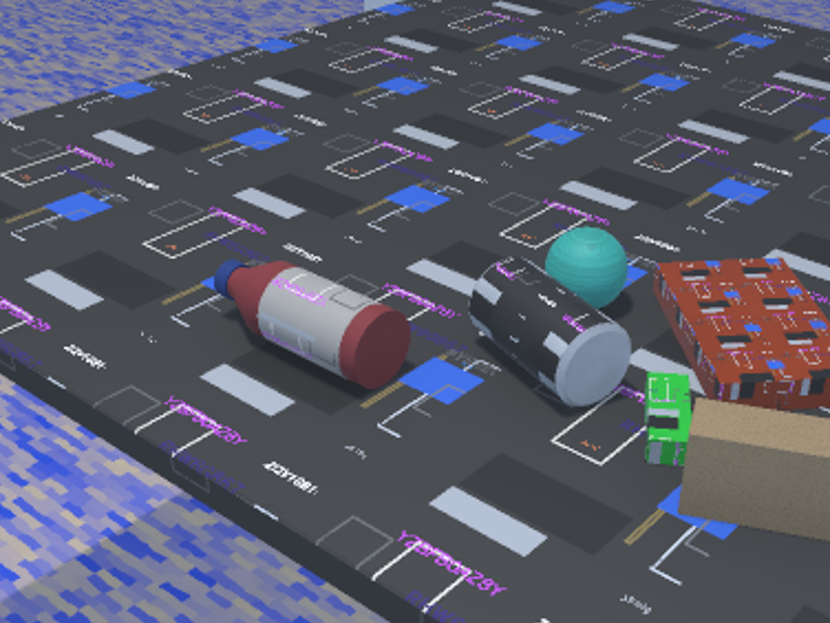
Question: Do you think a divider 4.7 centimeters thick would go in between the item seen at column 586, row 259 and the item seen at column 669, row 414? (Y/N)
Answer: Y

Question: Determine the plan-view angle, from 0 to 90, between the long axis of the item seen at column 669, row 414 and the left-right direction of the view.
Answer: 81 degrees

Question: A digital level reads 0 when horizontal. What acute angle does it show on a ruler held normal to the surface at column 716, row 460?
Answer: 0 degrees

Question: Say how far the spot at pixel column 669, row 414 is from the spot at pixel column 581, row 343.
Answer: 7.7 centimeters

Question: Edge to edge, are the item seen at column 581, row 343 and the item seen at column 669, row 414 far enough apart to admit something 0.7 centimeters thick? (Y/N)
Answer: Y

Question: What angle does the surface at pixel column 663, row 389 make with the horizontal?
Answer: 0 degrees

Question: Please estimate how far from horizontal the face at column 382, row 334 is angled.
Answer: 90 degrees

